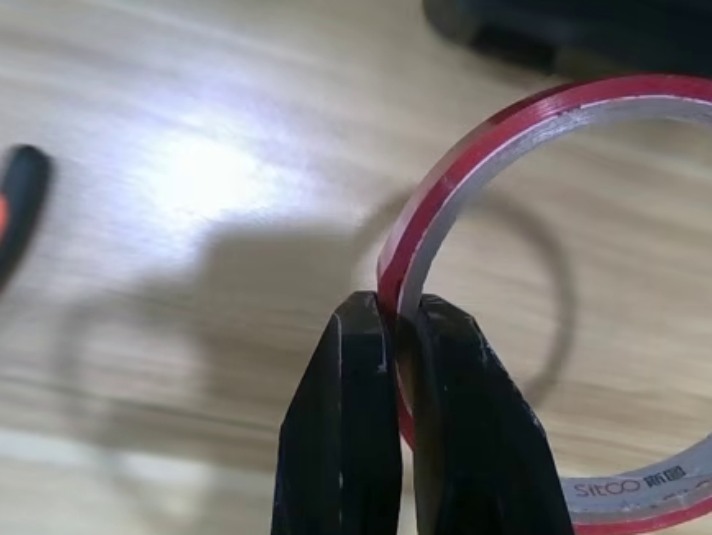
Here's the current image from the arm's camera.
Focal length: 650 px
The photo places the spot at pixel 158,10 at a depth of 21.7 cm.
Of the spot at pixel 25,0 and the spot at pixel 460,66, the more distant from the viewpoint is the spot at pixel 460,66.
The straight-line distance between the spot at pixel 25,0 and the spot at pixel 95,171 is 5.9 cm.
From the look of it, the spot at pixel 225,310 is 22.9 cm from the camera.
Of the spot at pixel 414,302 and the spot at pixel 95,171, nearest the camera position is the spot at pixel 414,302.
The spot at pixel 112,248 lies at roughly 21.8 cm from the camera.
